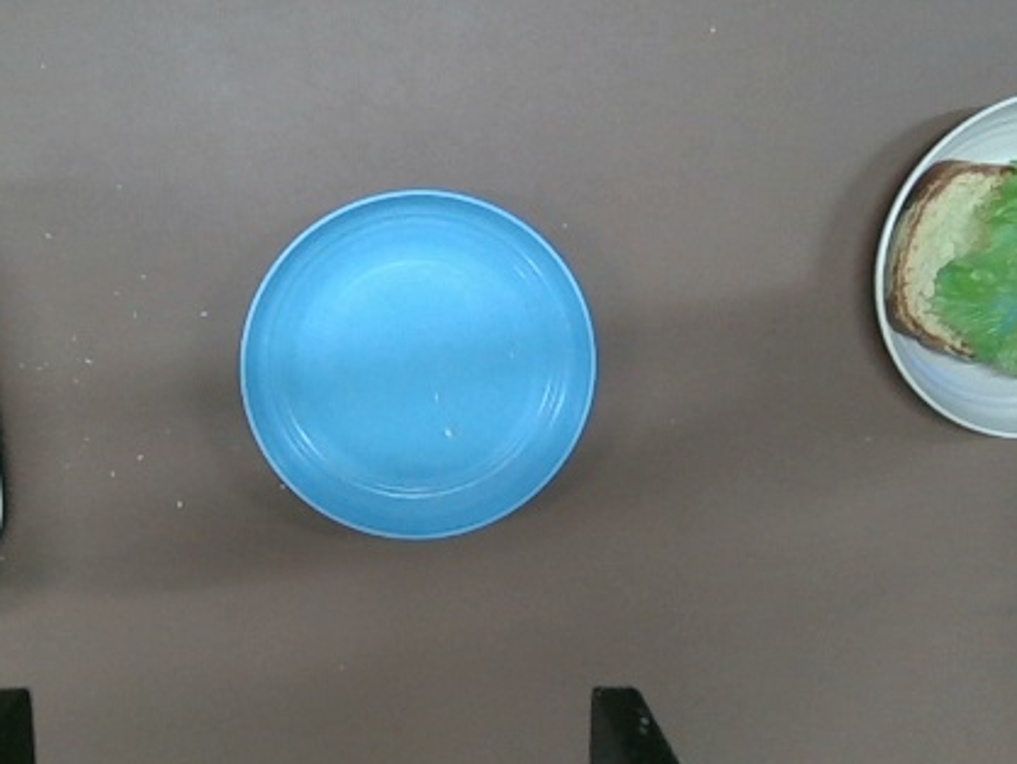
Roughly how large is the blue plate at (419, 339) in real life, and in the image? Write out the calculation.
Actual size: about 19.8 cm
Edge pixels: (242, 364), (594, 364)
Size in the image = 594 - 242 = 352 px
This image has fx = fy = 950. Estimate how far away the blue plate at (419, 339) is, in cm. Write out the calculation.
Distance from the camera = focal length * actual size / size in the image = 950 * 19.8 / 352 = 53.4 cm
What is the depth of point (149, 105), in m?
0.519
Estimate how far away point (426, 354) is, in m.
0.541
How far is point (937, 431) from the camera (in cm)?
56.8
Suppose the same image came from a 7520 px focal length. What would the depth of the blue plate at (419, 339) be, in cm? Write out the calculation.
Distance from the camera = focal length * actual size / size in the image = 7520 * 19.8 / 352 = 423.0 cm
